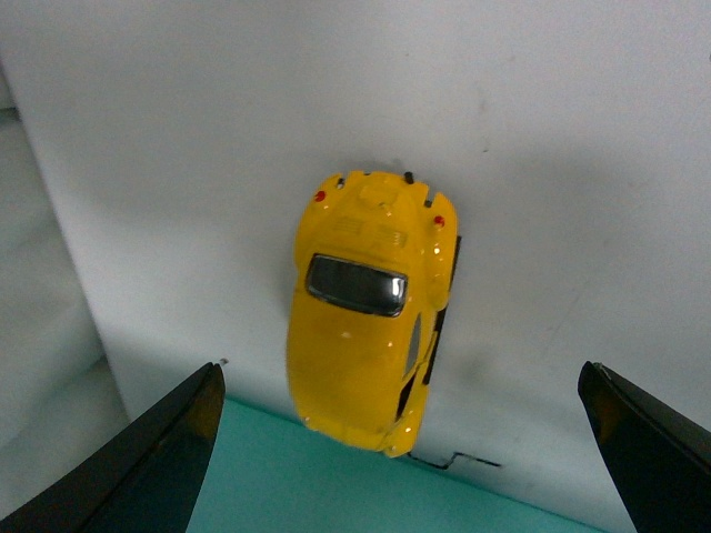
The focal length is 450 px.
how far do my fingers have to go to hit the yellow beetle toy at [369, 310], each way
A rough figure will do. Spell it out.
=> Left: one centimetre; up: one centimetre; forward: one centimetre.
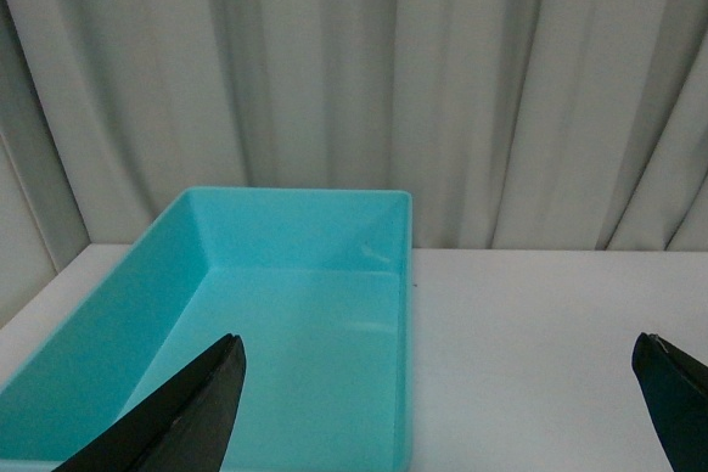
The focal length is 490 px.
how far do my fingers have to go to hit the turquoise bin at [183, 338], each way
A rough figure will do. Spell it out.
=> Left: twenty-one centimetres; down: twenty-five centimetres; forward: twenty-eight centimetres.
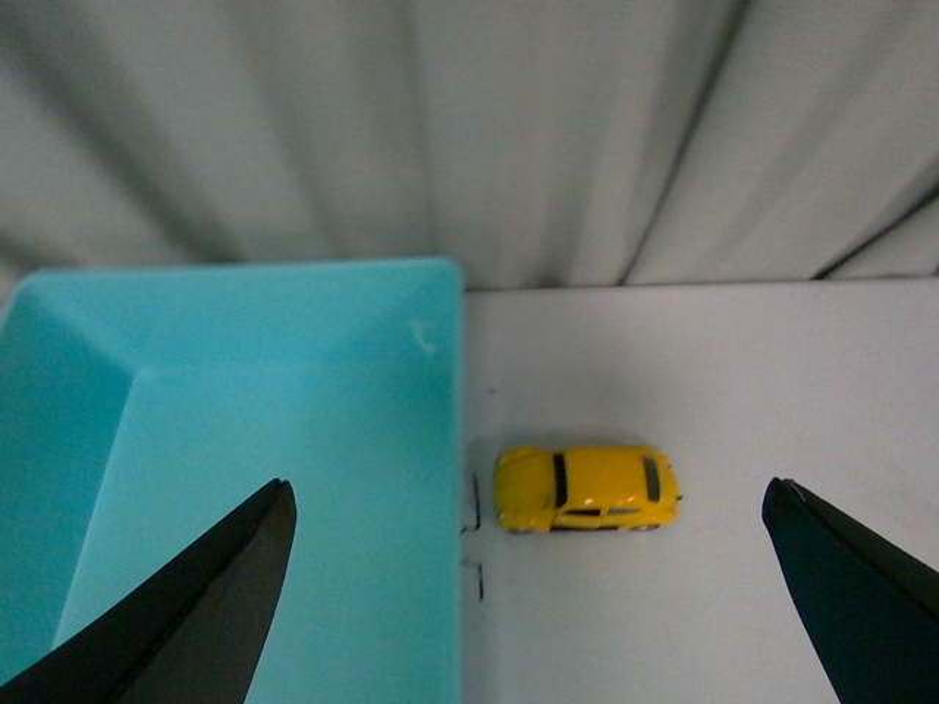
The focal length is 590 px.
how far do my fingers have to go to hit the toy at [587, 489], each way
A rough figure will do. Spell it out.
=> Right: five centimetres; down: fourteen centimetres; forward: sixteen centimetres.
